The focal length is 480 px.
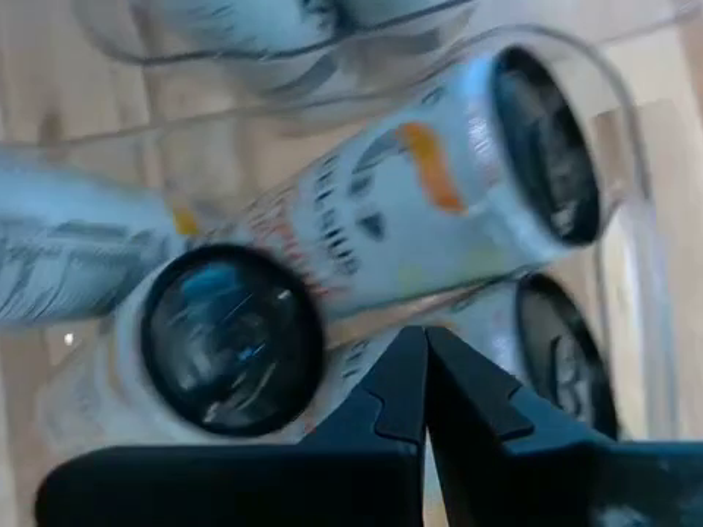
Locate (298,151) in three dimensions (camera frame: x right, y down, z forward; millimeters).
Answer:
(-27, -59, 253)

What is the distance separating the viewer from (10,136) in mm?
300

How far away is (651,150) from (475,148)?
13.8cm

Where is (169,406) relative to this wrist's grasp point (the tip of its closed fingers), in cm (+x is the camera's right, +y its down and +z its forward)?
(-7.3, 2.4, 3.8)

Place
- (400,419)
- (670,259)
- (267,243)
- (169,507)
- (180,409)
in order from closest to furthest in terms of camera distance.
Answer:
1. (169,507)
2. (400,419)
3. (180,409)
4. (267,243)
5. (670,259)

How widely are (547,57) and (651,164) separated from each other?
70 millimetres

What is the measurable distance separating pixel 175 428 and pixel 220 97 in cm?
18.5

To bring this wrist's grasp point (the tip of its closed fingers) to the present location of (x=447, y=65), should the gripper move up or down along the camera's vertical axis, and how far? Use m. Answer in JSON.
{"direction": "up", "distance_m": 0.117}

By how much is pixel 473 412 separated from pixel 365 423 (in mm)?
16

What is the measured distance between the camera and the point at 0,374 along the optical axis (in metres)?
0.298

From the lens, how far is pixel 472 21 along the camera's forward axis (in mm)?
232

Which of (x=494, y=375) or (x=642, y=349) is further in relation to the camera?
(x=642, y=349)

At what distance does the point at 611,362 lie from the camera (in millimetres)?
211

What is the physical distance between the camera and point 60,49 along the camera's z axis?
292 millimetres

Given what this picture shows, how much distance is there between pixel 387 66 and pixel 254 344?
16.0cm

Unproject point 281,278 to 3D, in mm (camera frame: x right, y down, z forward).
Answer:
(-23, 5, 164)

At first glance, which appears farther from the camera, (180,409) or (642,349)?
(642,349)

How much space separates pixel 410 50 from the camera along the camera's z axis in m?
0.237

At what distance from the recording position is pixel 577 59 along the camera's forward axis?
0.715ft

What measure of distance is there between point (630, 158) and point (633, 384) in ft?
0.342

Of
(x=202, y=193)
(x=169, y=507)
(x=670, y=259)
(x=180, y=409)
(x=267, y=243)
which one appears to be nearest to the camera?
(x=169, y=507)

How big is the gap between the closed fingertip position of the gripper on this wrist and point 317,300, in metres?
0.065

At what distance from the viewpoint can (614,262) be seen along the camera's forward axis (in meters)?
0.212

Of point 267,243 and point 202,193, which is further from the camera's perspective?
point 202,193

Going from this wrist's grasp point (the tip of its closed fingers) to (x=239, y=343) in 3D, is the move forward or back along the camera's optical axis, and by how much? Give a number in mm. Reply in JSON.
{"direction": "forward", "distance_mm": 50}

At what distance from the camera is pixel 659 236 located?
20.7cm

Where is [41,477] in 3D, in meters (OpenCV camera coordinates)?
(-0.181, 0.126, 0.289)
